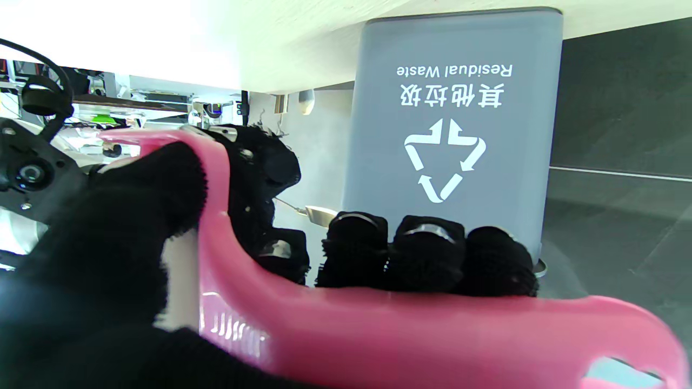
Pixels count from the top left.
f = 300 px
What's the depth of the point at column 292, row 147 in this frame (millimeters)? Roughly 929 mm
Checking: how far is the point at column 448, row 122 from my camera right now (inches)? Roughly 11.6 in
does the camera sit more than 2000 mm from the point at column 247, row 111 No
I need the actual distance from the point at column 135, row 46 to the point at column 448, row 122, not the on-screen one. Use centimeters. Roughly 48.6 cm
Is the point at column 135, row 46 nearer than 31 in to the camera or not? Yes
